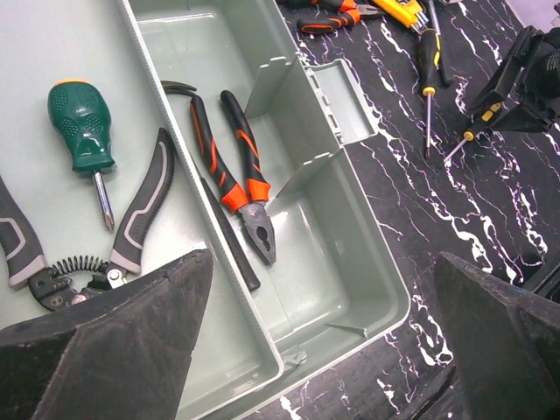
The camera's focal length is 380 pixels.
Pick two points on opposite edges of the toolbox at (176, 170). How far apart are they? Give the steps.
Physical span ~ 30.5 cm
Opposite edges: (45, 252), (345, 66)
Span in pixels = sqrt((345 - 45)**2 + (252 - 66)**2) = 353 px
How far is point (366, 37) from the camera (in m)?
0.542
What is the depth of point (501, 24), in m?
0.660
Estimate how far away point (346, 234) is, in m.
0.378
